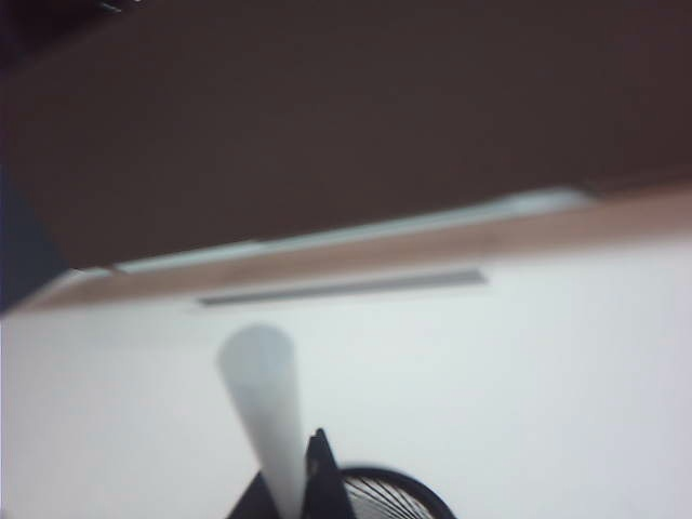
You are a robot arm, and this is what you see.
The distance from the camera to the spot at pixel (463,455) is 28.9 cm.
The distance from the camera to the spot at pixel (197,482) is 34.4 cm.
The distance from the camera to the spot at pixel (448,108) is 52.2 cm.
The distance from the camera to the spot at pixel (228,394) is 42.5 cm.
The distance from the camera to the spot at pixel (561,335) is 35.2 cm.
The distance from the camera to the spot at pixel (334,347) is 43.7 cm.
